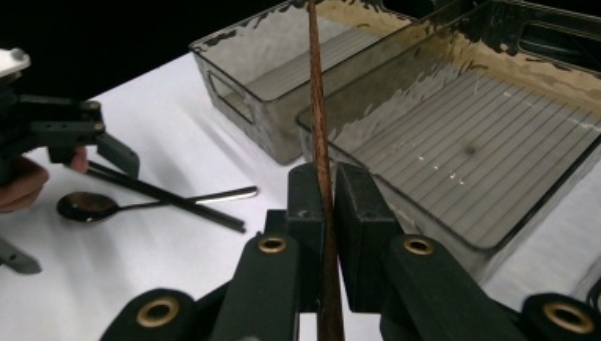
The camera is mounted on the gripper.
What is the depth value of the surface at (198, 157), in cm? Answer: Looks like 35.3 centimetres.
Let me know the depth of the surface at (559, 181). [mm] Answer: 185 millimetres or so.
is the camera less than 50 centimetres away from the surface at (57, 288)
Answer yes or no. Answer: Yes.
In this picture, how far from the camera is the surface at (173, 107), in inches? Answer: It's 16.6 inches away.
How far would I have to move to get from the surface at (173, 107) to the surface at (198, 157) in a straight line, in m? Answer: Looks like 0.108 metres.
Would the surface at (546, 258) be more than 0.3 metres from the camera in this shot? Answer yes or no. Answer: No.
